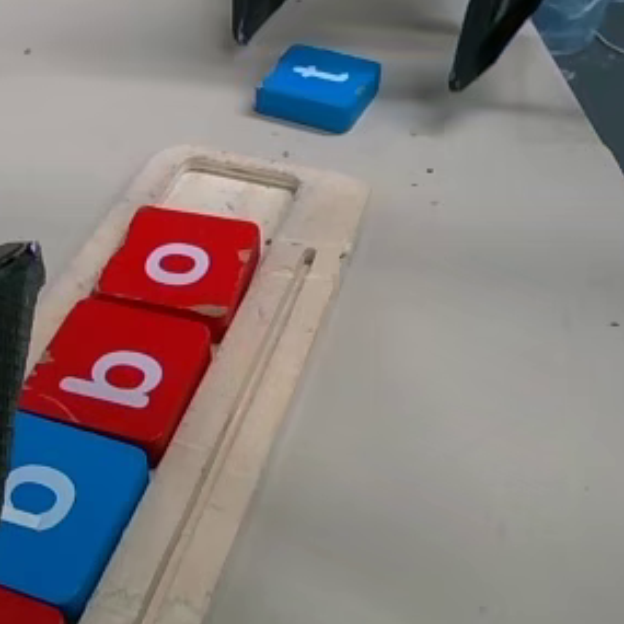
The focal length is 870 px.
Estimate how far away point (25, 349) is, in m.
0.10
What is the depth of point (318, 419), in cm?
16.4
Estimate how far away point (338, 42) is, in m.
0.27
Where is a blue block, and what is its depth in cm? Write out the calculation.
Location: (77, 482)
Endpoints: (32, 596), (86, 434)
Span in the image = sqrt((86 - 32)**2 + (596 - 434)**2) = 171 px
True span ~ 2.8 cm
Depth = focal length * true span / span in the image = 870 * 2.8 / 171 = 14.2 cm
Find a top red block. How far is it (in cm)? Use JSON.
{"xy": [185, 263], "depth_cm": 18.3}
